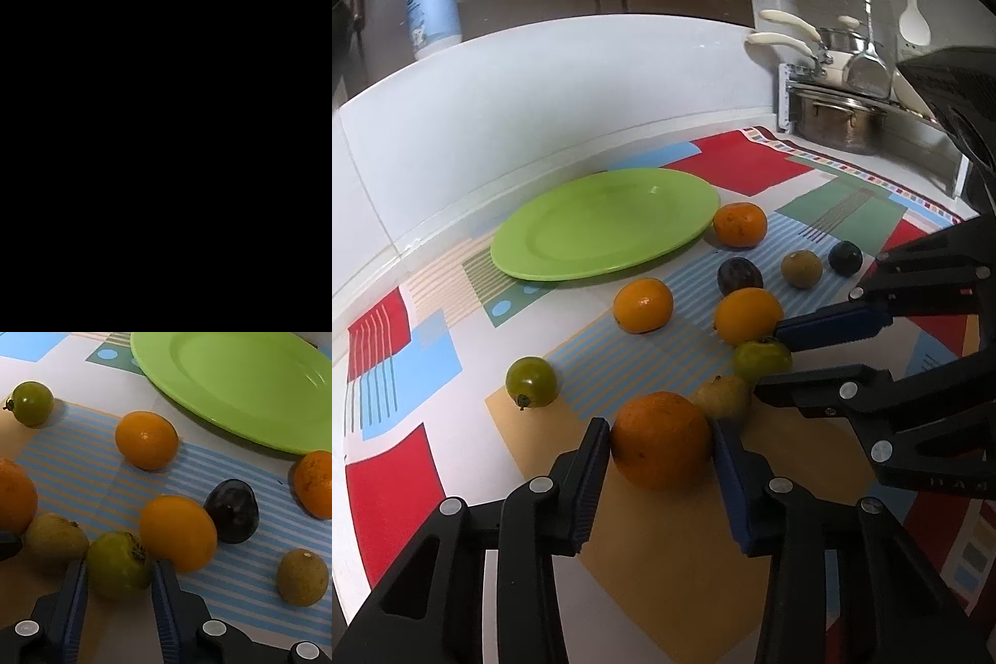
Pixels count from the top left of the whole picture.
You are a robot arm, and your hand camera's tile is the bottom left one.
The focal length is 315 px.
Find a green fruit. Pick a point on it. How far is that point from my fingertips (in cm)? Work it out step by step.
Where the fingertips would meet: pixel (122, 570), depth ≈ 12.9 cm
Green fruit: pixel (119, 565), depth ≈ 11.8 cm
Ahead = object depth - fingertip depth = 11.8 - 12.9 = -1.1 cm
Right of the fingertips ≈ -0.1 cm
Down from the fingertips ≈ -0.5 cm
Distance = sqrt(ahead^2 + right^2 + down^2) = sqrt((-1.1)^2 + (-0.1)^2 + (-0.5)^2) = 1.2 cm
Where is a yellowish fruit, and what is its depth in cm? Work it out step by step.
Pixel: (56, 542)
Edges: (27, 530), (83, 558)
Size in the image = sqrt((83 - 27)^2 + (558 - 530)^2) = 63 px
Actual size ≈ 2.6 cm
Depth = focal length * actual size / size in the image = 315 * 2.6 / 63 = 13.0 cm
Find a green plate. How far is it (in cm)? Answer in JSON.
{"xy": [248, 378], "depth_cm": 24.2}
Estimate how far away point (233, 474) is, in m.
0.181
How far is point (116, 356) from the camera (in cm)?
25.4
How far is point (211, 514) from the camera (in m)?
0.139
